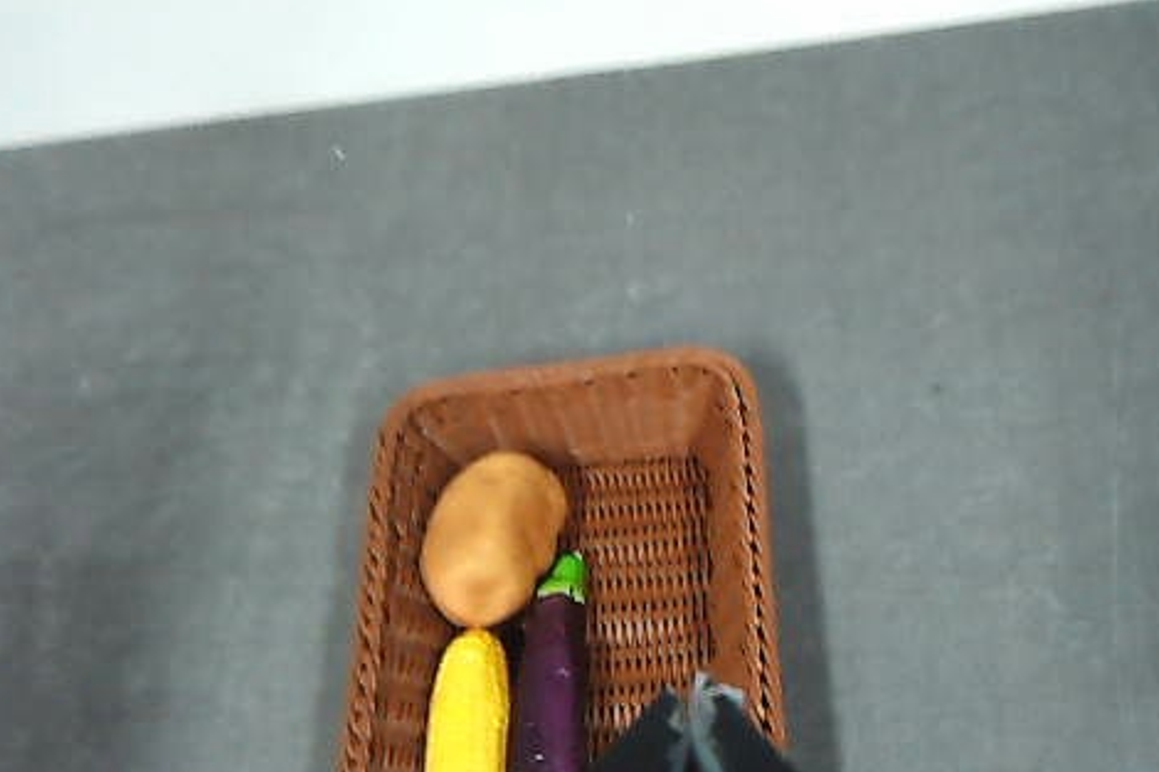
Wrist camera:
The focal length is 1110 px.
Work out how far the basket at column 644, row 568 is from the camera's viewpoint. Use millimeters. 572
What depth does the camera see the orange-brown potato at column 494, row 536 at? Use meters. 0.524
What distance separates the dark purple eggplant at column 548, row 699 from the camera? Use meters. 0.504
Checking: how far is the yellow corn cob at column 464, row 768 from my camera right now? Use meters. 0.491
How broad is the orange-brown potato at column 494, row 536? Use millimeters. 63
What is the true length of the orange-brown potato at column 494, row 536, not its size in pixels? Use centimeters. 8.8
